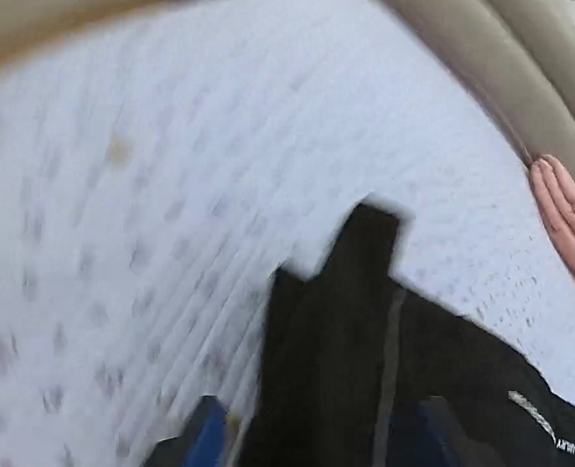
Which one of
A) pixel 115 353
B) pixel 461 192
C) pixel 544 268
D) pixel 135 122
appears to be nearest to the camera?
pixel 115 353

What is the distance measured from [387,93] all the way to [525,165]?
127.2cm

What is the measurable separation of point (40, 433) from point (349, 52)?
2.343ft

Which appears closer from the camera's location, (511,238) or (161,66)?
(161,66)

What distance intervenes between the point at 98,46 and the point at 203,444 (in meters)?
0.320

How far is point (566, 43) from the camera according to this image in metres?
1.277

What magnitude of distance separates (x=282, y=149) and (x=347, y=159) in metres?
0.102

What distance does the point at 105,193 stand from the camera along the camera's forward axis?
8.72 inches

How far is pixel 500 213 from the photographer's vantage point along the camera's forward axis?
2.614 ft

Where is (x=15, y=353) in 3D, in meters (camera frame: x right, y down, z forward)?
(-0.126, 0.048, 0.146)

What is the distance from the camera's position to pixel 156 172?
0.255 meters

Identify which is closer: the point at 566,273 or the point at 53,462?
the point at 53,462

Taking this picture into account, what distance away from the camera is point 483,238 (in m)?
0.626

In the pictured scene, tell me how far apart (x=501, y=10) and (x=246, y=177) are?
1.626 m

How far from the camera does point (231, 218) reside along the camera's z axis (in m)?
0.277

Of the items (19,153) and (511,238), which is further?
(511,238)

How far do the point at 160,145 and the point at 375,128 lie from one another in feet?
1.170

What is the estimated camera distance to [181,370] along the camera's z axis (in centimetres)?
19.5

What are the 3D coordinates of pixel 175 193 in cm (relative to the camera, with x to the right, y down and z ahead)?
(-7.4, -2.7, 25.6)

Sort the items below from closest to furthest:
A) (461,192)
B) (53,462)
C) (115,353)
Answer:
1. (53,462)
2. (115,353)
3. (461,192)

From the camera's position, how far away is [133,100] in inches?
10.84

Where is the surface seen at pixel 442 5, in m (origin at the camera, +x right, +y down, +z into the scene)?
(0.585, -0.954, 1.349)

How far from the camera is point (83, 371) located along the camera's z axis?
16.3cm
